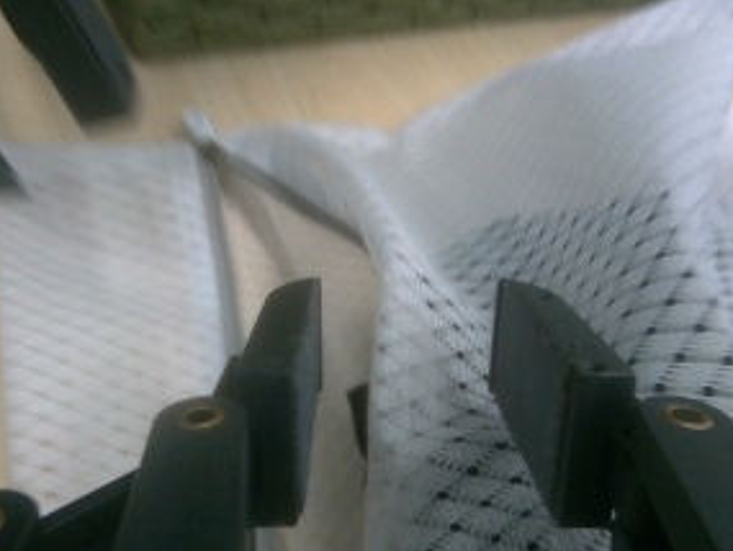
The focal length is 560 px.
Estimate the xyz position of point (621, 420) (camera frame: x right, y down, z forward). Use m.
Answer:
(0.033, 0.019, 0.072)

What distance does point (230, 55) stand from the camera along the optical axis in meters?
0.251

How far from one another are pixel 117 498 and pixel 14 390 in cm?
11.8

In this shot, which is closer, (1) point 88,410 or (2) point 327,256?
(1) point 88,410

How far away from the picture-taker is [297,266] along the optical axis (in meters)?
0.204

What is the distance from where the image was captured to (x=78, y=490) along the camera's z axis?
0.491 feet

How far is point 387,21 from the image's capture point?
0.278 meters

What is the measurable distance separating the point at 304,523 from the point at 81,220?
0.124 metres

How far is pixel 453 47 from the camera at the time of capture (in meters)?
0.297

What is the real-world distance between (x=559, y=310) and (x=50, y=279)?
15.8 centimetres

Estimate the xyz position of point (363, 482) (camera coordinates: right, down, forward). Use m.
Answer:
(-0.001, 0.065, 0.173)

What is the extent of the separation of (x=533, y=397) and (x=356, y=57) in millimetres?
228

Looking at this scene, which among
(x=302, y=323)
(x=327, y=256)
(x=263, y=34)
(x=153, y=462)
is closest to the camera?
(x=153, y=462)

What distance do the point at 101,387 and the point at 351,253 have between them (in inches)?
3.83

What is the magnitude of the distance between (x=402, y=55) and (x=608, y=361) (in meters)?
0.242

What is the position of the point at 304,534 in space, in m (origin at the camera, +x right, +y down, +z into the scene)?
(-0.018, 0.076, 0.161)

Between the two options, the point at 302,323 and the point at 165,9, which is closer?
the point at 302,323

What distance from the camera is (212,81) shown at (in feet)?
0.787

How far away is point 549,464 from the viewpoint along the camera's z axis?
0.077 metres

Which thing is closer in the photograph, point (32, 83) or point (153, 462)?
point (153, 462)

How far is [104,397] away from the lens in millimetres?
164

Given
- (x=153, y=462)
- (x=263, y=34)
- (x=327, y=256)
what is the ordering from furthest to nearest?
(x=263, y=34), (x=327, y=256), (x=153, y=462)

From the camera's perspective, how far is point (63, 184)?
0.631ft
